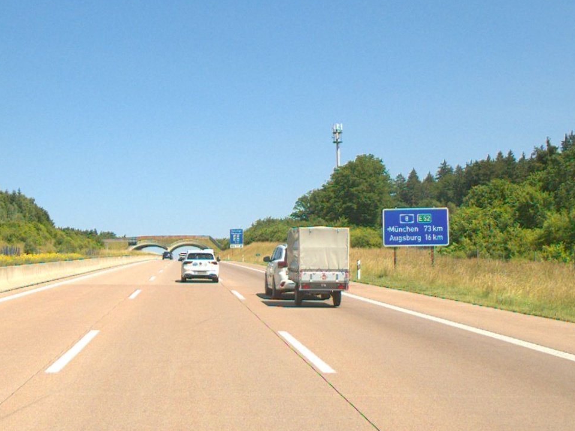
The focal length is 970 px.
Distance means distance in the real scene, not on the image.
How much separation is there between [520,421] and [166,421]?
3.21 meters

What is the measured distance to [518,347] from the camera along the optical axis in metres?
15.7

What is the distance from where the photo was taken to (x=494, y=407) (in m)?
9.75

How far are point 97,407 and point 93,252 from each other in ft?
222

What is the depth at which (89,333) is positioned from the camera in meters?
17.1

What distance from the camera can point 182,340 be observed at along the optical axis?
16.2 m

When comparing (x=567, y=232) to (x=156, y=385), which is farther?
(x=567, y=232)

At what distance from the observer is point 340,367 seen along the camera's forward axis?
42.0 feet

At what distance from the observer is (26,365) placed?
12.5m

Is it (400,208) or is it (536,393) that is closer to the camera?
(536,393)

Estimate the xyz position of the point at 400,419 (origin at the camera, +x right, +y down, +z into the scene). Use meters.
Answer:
(1.04, 1.79, 9.01)

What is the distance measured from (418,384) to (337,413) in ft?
7.88

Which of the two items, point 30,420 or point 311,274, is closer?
point 30,420

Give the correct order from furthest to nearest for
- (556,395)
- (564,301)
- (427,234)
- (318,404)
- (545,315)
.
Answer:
1. (427,234)
2. (564,301)
3. (545,315)
4. (556,395)
5. (318,404)

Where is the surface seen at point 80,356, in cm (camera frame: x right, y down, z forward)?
(-296, 192, 1359)

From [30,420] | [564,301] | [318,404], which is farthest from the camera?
[564,301]

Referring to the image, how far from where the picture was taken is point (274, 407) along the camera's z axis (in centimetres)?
948

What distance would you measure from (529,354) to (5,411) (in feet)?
28.1

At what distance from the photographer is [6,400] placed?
966 cm

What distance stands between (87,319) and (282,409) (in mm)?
12051

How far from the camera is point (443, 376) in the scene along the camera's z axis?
12.0m

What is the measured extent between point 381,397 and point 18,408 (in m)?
3.76

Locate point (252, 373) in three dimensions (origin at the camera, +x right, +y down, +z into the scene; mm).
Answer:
(-437, 1872, 11993)
